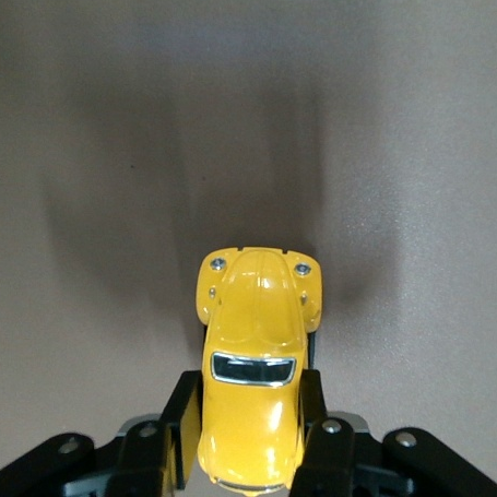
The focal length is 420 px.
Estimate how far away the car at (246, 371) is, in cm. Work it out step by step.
Actual span ≈ 3.2 cm
Endpoints: (202, 371), (302, 371)
Span in the image = 302 − 202 = 100 px
Depth = focal length × actual span ÷ span in the image = 420 × 3.2 ÷ 100 = 13.4 cm
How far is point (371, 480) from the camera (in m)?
0.105
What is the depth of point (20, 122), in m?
0.167
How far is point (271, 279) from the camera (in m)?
0.143
